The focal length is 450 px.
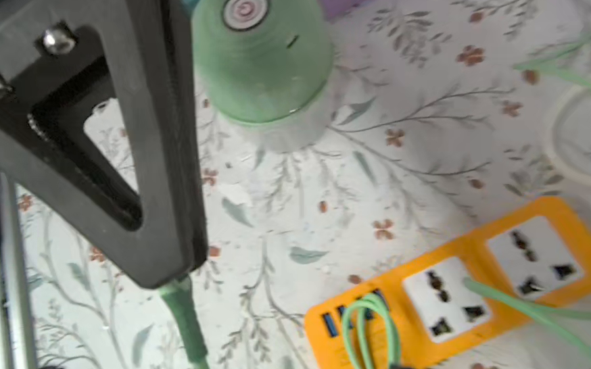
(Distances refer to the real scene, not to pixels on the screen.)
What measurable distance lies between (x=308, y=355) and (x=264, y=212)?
0.093m

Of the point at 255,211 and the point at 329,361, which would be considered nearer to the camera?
the point at 329,361

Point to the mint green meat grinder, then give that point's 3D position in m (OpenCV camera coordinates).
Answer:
(261,50), at (-0.020, -0.070, 0.246)

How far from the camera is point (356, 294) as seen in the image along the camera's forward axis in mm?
279

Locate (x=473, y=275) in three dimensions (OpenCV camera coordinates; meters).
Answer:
(0.094, 0.044, 0.273)

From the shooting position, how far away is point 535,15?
1.136 feet

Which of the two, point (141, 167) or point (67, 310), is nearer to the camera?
point (141, 167)

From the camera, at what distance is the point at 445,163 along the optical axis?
0.325 meters

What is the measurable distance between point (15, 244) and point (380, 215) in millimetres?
300

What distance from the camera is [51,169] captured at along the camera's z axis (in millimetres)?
105

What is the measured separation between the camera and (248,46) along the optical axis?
24.6 centimetres

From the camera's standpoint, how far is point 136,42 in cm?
10.0

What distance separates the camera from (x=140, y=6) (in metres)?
0.101

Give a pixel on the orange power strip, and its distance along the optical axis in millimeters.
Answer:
[460, 295], 271 millimeters

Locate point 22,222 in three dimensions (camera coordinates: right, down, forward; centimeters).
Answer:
(-24.0, 3.1, 37.0)

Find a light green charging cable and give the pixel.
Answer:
(188, 326)

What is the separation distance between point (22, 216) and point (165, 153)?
0.338 meters

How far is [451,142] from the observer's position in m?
0.328

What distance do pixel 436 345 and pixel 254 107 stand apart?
0.157 m

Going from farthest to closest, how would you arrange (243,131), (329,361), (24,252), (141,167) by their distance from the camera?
1. (24,252)
2. (243,131)
3. (329,361)
4. (141,167)
